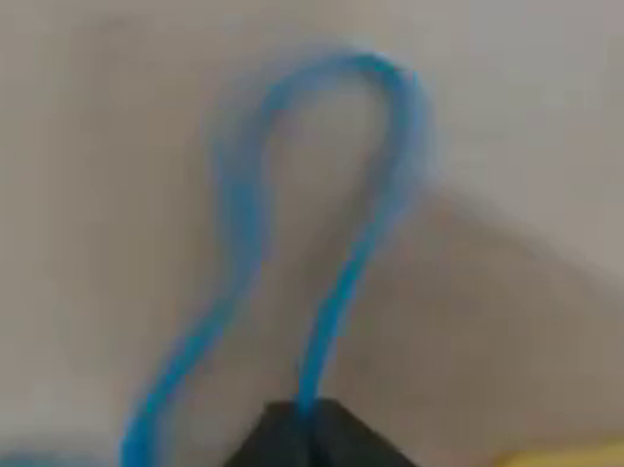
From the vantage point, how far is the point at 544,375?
0.397 ft

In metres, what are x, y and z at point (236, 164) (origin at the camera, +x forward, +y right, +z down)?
(0.110, -0.011, -0.010)

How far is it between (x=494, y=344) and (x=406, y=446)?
0.81 inches

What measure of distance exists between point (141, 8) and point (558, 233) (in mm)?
68

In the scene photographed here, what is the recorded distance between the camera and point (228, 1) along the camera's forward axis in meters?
0.106

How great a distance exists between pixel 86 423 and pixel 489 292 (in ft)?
0.209

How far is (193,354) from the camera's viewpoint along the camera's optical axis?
113 mm

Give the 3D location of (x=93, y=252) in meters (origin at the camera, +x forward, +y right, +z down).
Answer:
(0.109, -0.032, 0.003)

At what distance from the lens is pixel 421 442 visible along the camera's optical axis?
120 millimetres

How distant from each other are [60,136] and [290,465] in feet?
0.188

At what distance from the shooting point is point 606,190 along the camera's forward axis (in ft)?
0.387

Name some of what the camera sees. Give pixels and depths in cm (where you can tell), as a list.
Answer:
- table (603, 98): 11.6 cm
- blue rubber band (271, 264)

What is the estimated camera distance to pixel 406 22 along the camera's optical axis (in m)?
0.110

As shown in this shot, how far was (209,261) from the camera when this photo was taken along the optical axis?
11.1cm

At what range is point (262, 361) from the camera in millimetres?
115
